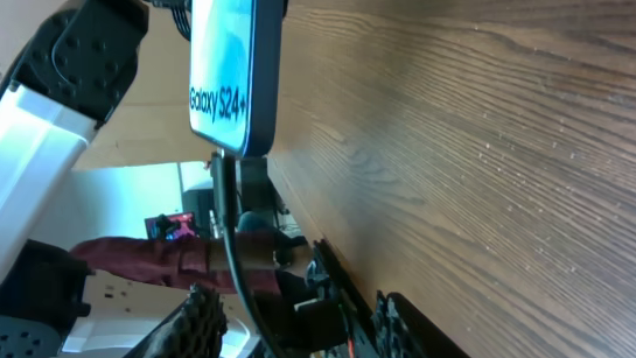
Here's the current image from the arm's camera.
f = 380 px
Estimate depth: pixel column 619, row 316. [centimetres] 21.4
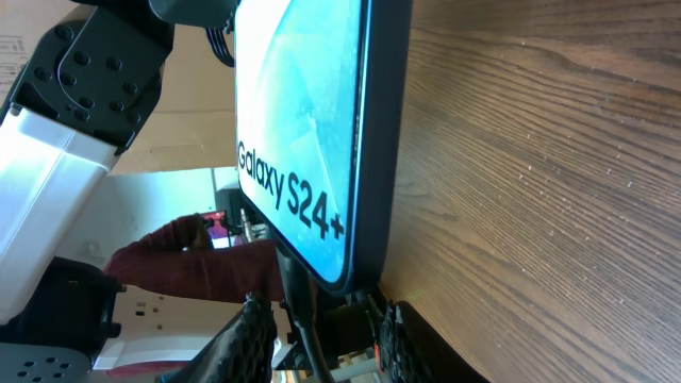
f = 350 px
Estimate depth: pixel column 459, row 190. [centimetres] 32.7
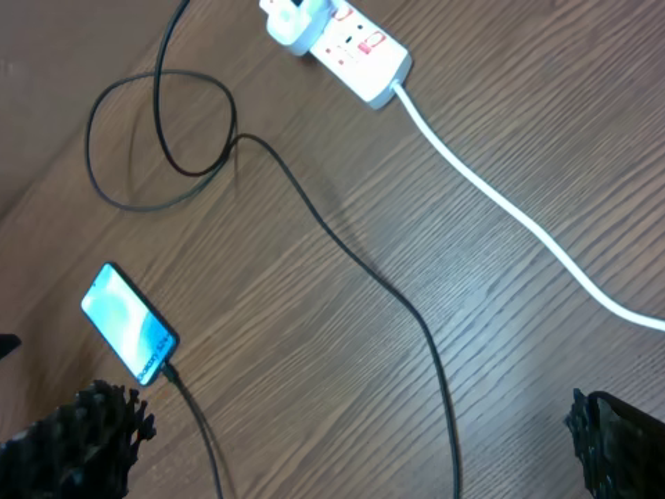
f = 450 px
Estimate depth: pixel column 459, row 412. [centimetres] 39.3
